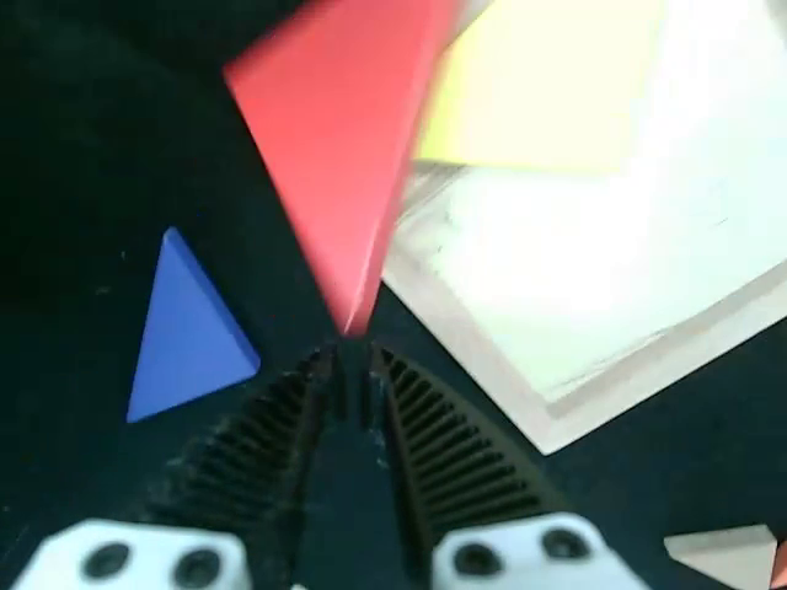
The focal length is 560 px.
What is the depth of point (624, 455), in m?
0.183
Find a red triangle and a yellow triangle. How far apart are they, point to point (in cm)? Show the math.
Red triangle: at (328, 91), depth ~ 13.2 cm
Yellow triangle: at (539, 89), depth ~ 13.5 cm
Offset across the image ~ 5.0 cm
Depth offset = 13.5 - 13.2 = 0.3 cm
Straight-line distance = sqrt(offset across the image**2 + depth offset**2) = sqrt(5.0**2 + 0.3**2) = 5.0 cm
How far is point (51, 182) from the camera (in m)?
0.148
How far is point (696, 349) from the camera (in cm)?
16.7
